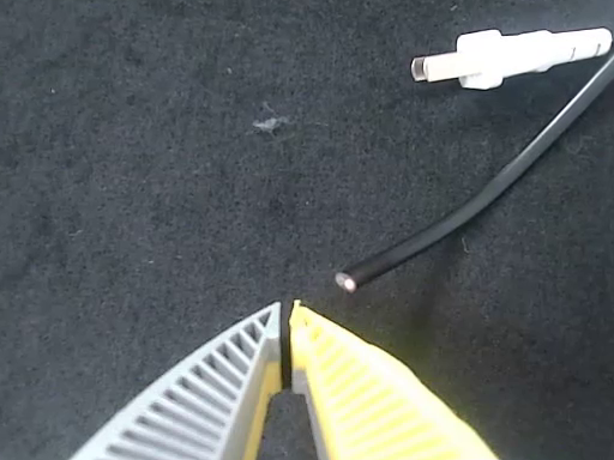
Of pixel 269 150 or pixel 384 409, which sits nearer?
pixel 384 409

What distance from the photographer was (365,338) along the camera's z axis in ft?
0.478

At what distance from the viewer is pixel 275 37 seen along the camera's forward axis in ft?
0.557

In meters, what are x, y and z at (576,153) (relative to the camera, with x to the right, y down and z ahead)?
(0.076, -0.021, 0.153)

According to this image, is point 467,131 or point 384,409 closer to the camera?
point 384,409

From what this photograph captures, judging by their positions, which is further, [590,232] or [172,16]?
[172,16]

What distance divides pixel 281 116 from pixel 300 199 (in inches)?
1.05

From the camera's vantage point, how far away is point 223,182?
6.30 inches

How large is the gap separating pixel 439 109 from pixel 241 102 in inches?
2.32

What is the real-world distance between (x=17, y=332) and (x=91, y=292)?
0.023 metres

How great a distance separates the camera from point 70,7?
0.587 ft

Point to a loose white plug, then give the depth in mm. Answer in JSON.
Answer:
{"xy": [506, 54], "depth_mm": 145}

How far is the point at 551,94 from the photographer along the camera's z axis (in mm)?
158

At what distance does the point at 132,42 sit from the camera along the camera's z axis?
174mm

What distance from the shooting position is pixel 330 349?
11.0 centimetres

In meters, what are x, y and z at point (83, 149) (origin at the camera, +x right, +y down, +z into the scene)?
(-0.068, -0.024, 0.167)

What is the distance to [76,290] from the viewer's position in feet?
0.513
